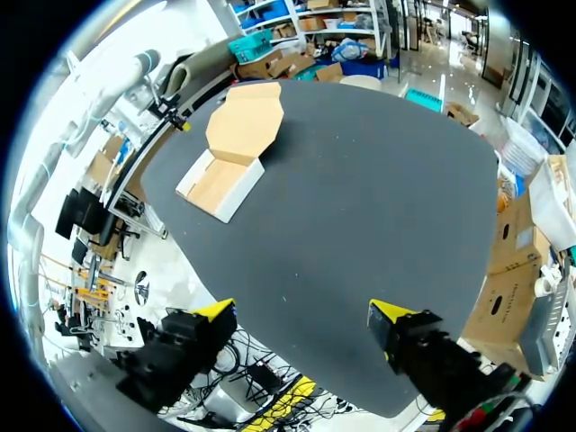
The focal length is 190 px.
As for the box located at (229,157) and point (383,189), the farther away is the box located at (229,157).
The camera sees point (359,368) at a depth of 21.3cm.
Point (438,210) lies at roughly 26.8cm from the camera.
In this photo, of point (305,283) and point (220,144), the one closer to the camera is point (305,283).
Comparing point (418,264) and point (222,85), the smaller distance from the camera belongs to point (418,264).
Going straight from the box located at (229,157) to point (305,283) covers 34.7cm.
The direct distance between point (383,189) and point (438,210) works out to 11.1cm.
